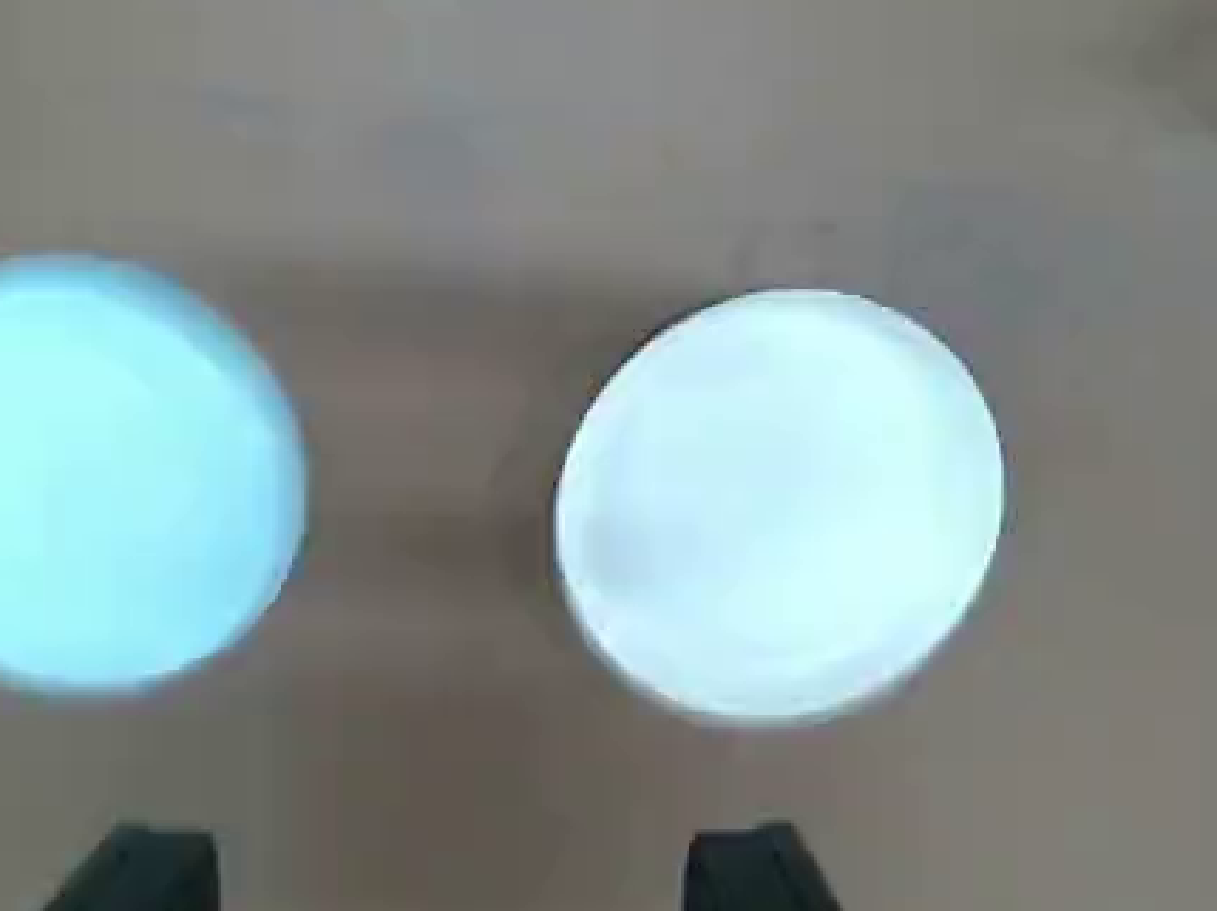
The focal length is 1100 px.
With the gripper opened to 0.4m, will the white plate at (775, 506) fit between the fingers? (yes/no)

yes

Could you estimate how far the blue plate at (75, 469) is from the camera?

around 41.4cm

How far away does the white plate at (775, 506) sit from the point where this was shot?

around 46.2cm

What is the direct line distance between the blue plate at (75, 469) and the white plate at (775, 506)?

around 28.0cm

